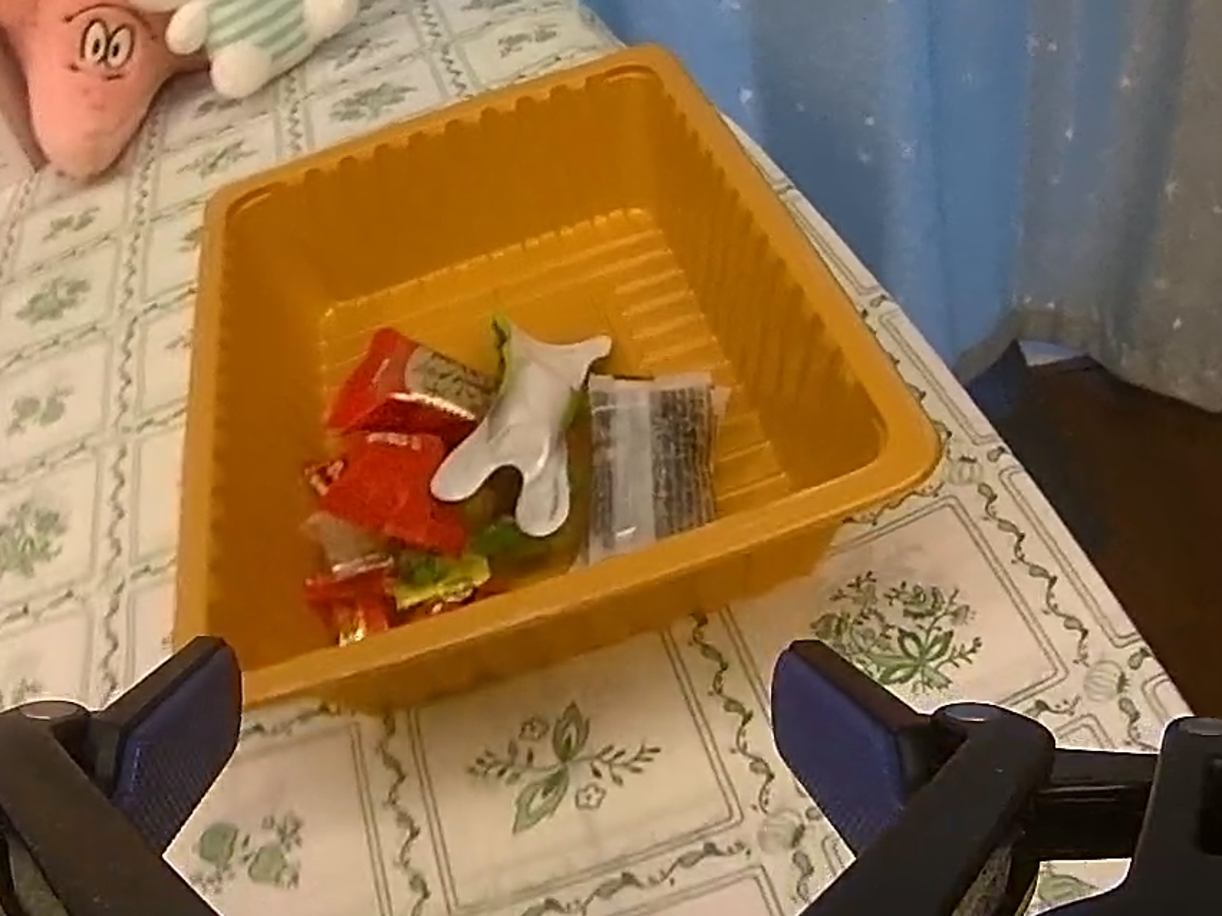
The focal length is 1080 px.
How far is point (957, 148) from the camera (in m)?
1.04
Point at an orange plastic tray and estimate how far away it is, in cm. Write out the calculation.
Location: (797, 254)
Edges: (180, 493), (833, 275)
Size in pixels = √((833 - 180)² + (493 - 275)²) = 688 px
True size ≈ 21.6 cm
Distance = focal length × true size / size in pixels = 1080 × 21.6 / 688 = 33.9 cm
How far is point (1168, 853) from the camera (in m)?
0.06
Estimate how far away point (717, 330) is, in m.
0.41
